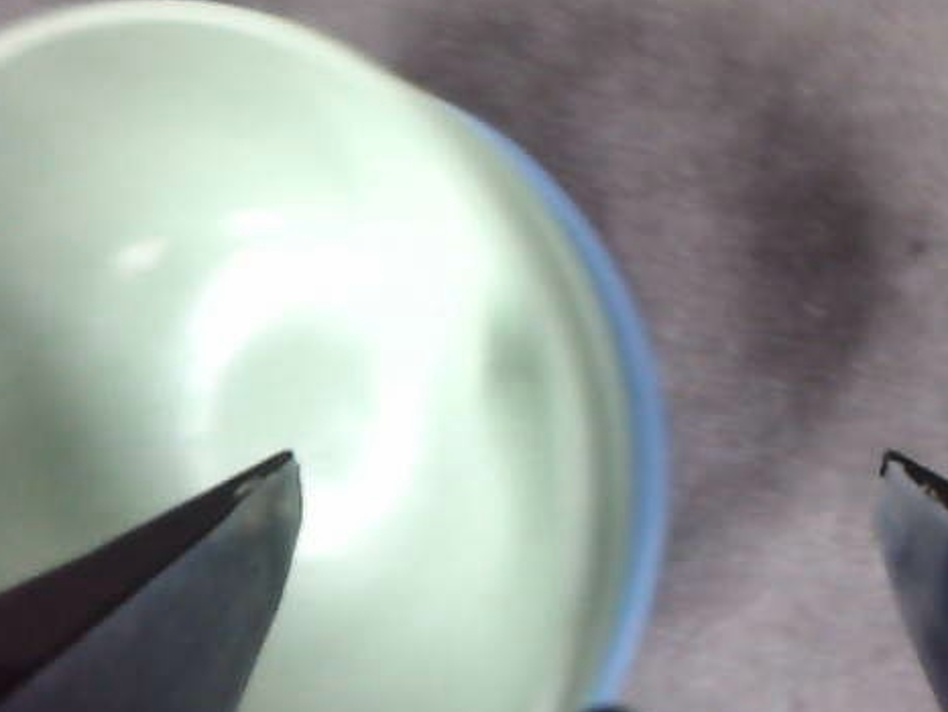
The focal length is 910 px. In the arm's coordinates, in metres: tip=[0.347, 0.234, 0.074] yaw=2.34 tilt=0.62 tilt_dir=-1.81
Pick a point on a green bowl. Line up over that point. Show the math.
Green bowl: at (171, 281)
Spot straight below the gripper: (616, 472)
Gap right in the image ≈ -0.097 m
Gap up in the image ≈ 0.035 m
Image right, in the arm's axes = (cos(yaw), sin(yaw)) = (cos(2.34), sin(2.34)) = (-0.696, 0.718)
Image up, in the arm's axes = (-sin(yaw), cos(yaw)) = (-0.718, -0.696)
Move = gap right * image right + gap up * image up = -0.097 * (-0.696, 0.718) + 0.035 * (-0.718, -0.696) = (0.042, -0.094) m
New position = tip + move = (0.347, 0.234) + (0.042, -0.094) = (0.389, 0.140) m
Length of the move = sqrt(0.042^2 + (-0.094)^2) = 0.103 m
Lined up already (within 0.02 m)? 0.103 >= 0.02, so no
